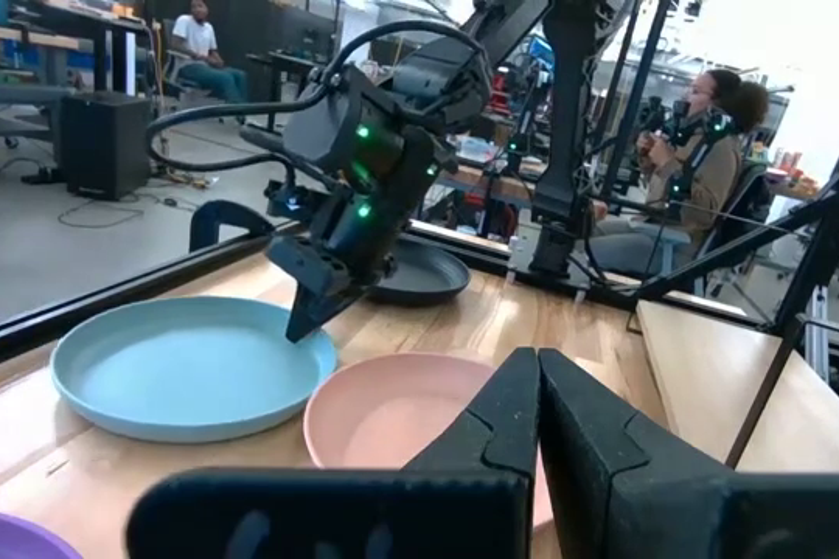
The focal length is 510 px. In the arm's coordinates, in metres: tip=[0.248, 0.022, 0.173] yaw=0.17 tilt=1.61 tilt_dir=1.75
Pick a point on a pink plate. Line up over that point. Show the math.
Pink plate: at (390, 401)
Spot straight below the gripper: below the picture
Offset right in the picture ~ -0.060 m
Offset up in the picture ~ 0.267 m
Picture right, in the arm's axes = (cos(yaw), sin(yaw)) = (cos(0.17), sin(0.17)) = (0.986, 0.169)
Picture up, in the arm's axes = (-sin(yaw), cos(yaw)) = (-0.169, 0.986)
Move = offset right * picture right + offset up * picture up = -0.060 * (0.986, 0.169) + 0.267 * (-0.169, 0.986) = (-0.104, 0.253) m
Target = tip + move = (0.248, 0.022) + (-0.104, 0.253) = (0.144, 0.275) m
Distance to move = sqrt((-0.104)**2 + 0.253**2) = 0.274 m
Lined up before moving (within 0.02 m)? 0.274 >= 0.02, so no
